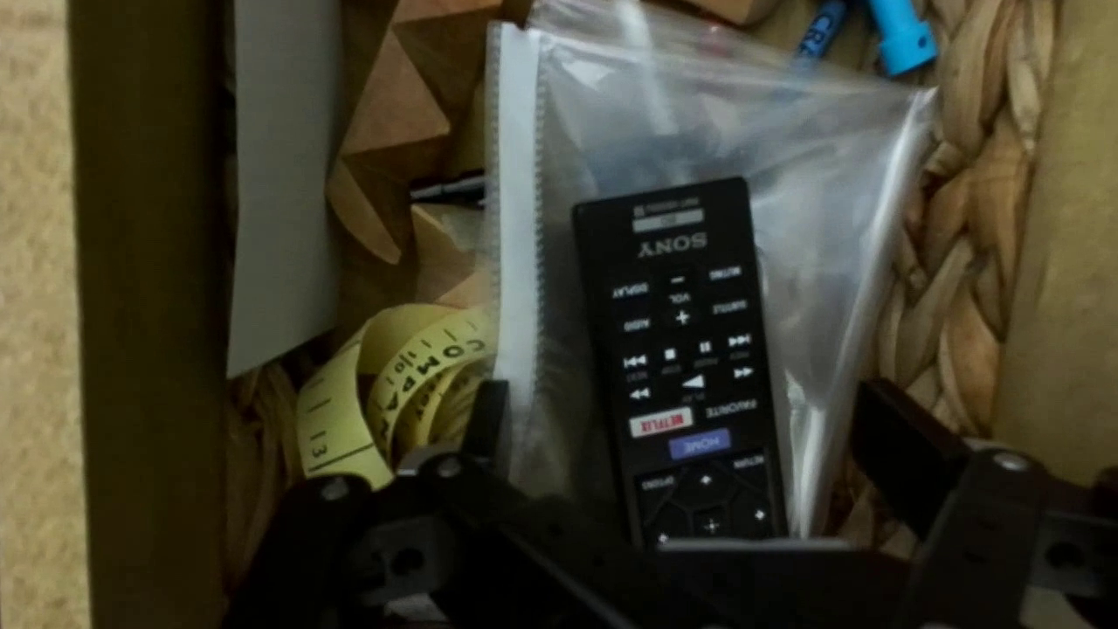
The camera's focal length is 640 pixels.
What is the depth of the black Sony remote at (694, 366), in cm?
16.0
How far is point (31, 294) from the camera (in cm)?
7.8
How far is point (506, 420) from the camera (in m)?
0.15
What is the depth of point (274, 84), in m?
0.13
